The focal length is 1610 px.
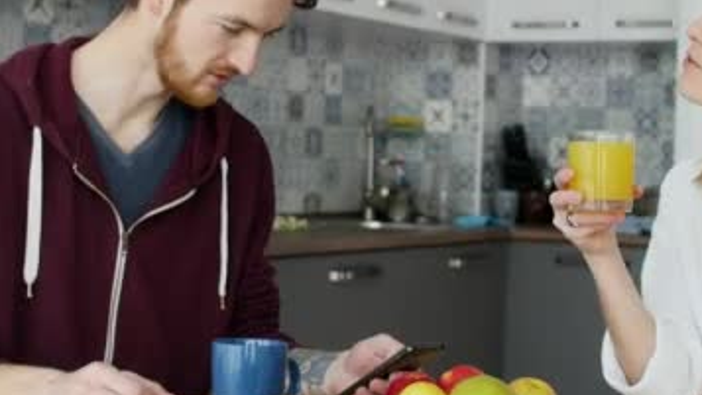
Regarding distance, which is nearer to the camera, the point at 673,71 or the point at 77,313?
the point at 77,313

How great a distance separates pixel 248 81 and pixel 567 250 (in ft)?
3.66

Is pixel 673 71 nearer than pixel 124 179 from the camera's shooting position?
No

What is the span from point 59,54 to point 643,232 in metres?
3.12

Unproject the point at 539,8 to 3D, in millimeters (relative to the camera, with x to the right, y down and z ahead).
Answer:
(632, -633, 5380)

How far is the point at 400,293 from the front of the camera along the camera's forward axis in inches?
179

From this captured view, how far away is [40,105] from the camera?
6.51 ft

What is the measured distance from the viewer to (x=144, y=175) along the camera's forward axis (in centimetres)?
210

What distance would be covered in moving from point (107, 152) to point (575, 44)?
12.4 ft

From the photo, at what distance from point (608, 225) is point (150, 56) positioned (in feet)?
2.07

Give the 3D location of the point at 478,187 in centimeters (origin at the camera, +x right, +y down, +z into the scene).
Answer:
(44, -3, 557)

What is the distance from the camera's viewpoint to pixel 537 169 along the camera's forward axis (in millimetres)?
5657

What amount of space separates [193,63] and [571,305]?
10.3 ft

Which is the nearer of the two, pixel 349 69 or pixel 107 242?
pixel 107 242

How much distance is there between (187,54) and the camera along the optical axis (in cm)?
204

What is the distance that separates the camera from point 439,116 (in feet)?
18.4

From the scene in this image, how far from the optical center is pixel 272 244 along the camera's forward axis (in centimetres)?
393

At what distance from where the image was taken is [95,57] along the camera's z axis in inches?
82.0

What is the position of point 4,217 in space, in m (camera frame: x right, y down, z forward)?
(-0.41, 0.02, 1.94)

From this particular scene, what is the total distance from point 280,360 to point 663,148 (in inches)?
158

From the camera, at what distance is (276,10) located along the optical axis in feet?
6.69
